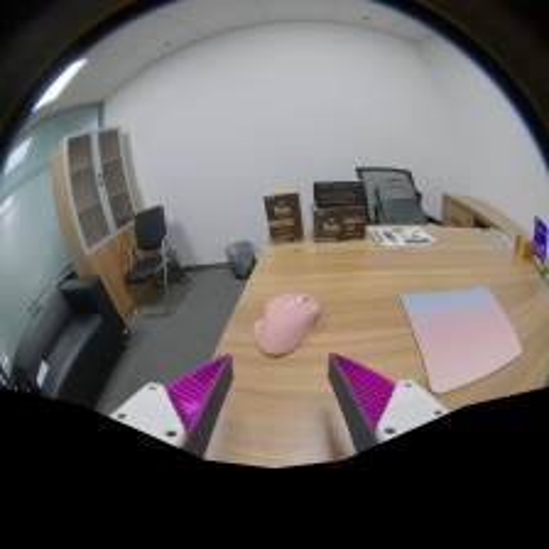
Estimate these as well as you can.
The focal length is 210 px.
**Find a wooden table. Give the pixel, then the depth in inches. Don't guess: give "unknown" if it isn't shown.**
(344,275), 17.4 inches

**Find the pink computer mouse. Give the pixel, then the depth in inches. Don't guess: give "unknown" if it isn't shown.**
(287,322), 11.9 inches

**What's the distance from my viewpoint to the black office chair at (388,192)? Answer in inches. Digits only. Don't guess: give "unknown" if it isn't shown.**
43.8

